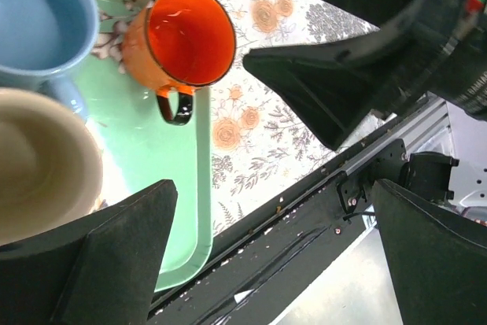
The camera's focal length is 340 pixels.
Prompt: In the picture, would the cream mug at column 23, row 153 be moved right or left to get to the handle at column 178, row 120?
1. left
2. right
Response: 2

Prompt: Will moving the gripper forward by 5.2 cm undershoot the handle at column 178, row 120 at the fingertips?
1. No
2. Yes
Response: 2

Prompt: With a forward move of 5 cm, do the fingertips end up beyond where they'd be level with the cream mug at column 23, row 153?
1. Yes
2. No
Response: 2

